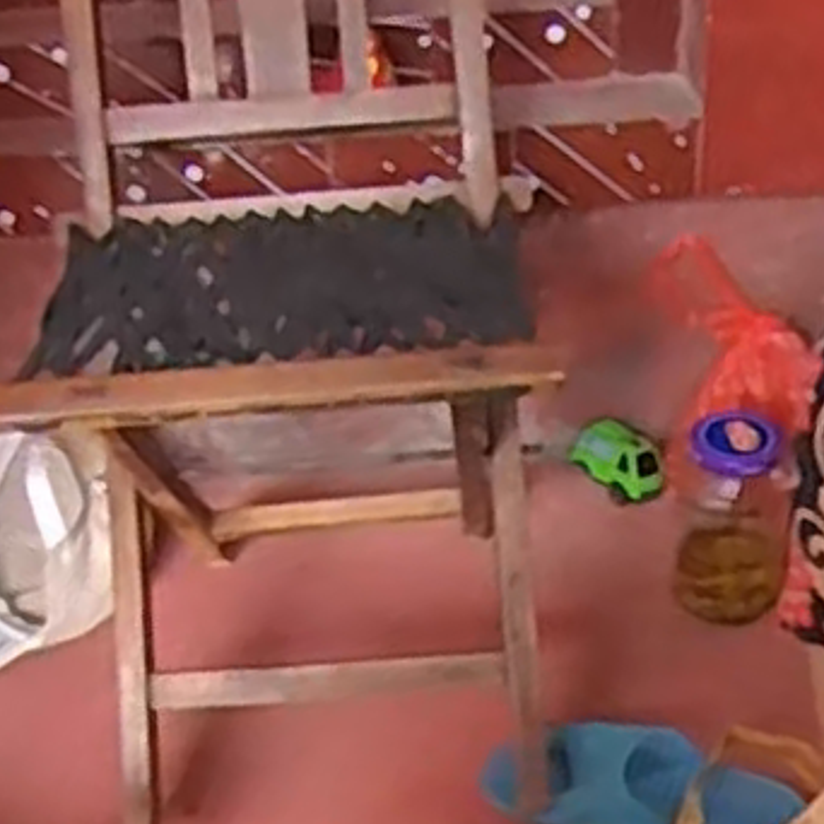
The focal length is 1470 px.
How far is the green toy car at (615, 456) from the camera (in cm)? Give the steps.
Opposite edges: (581, 426), (662, 493)
Actual size ~ 9.9 cm
Size in pixels = sqrt((662 - 581)**2 + (493 - 426)**2) = 105 px
Distance = focal length * actual size / size in pixels = 1470 * 9.9 / 105 = 138.6 cm
